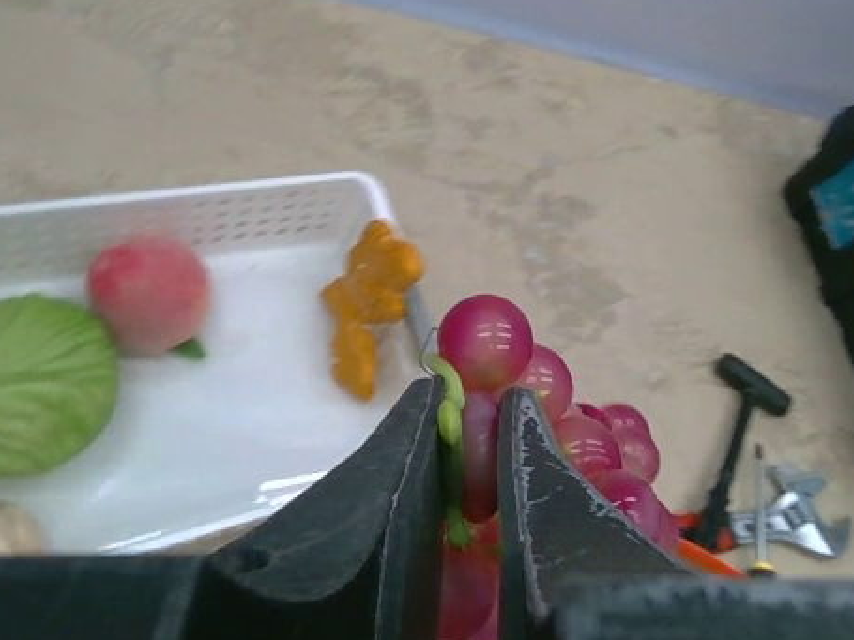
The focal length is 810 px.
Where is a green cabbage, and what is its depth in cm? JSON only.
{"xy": [17, 391], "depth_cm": 41.9}
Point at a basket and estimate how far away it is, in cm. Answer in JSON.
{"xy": [239, 423], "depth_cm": 53.3}
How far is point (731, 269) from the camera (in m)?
0.781
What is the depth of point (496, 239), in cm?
68.9
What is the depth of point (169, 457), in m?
0.506
